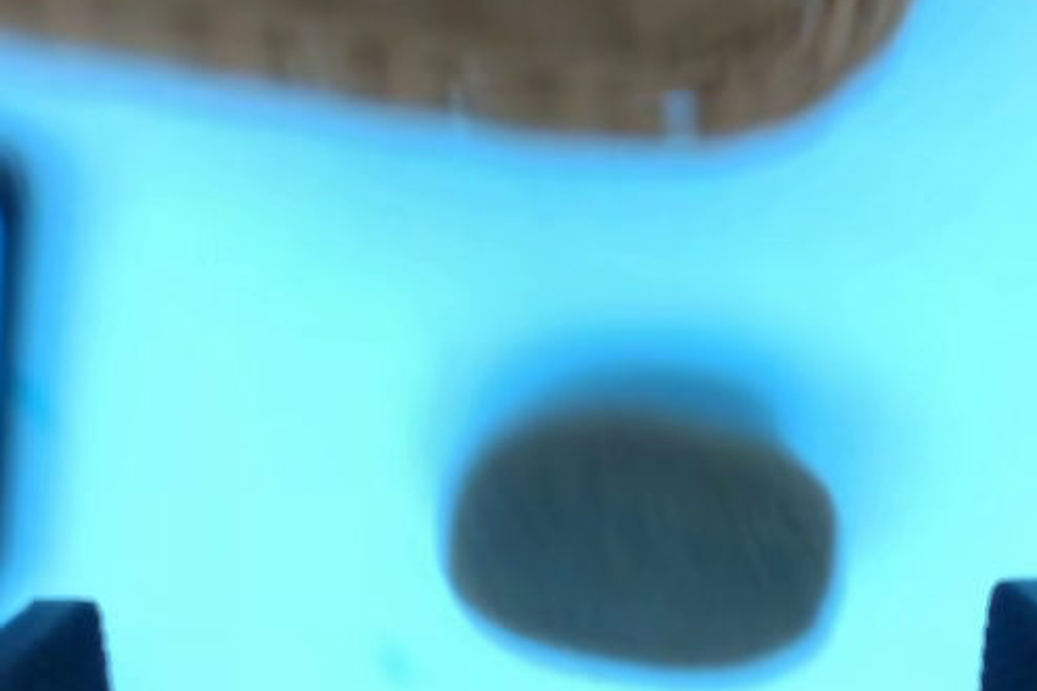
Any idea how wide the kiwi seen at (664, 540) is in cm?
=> 5.1 centimeters
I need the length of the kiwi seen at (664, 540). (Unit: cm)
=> 7.5 centimeters
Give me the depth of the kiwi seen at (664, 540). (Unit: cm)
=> 24.9 centimeters
